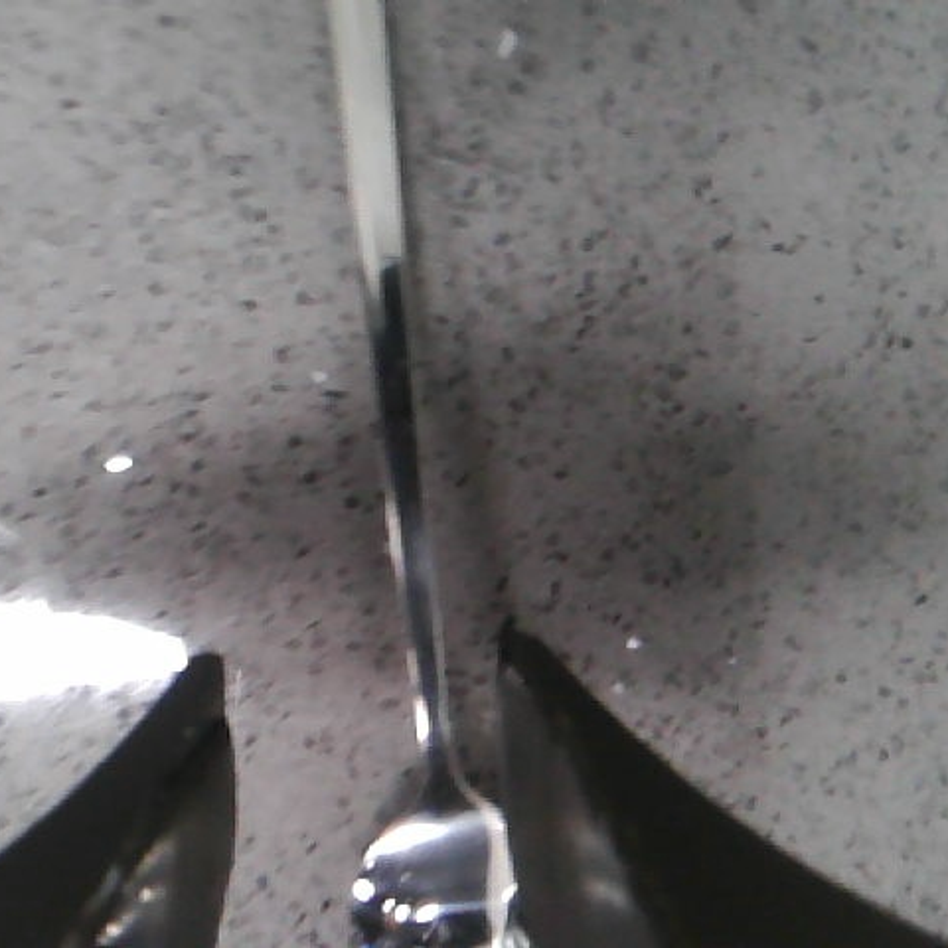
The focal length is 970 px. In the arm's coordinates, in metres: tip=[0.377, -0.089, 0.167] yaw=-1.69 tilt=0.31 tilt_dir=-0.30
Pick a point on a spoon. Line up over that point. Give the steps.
Spoon: pixel (394, 455)
Spot straight below the gripper: (350, 612)
Error right in the image ≈ 0.009 m
Error up in the image ≈ 0.027 m
Image right, in the arm's axes = (cos(yaw), sin(yaw)) = (cos(-1.69), sin(-1.69)) = (-0.119, -0.993)
Image up, in the arm's axes = (-sin(yaw), cos(yaw)) = (0.993, -0.119)
Move = error right × image right + error up × image up = 0.009 × (-0.119, -0.993) + 0.027 × (0.993, -0.119) = (0.026, -0.012) m
Target = tip + move = (0.377, -0.089) + (0.026, -0.012) = (0.403, -0.101) m
Distance to move = √(0.026² + (-0.012)²) = 0.029 m
Lined up before the move (within 0.02 m)? 0.029 ≥ 0.02, so no
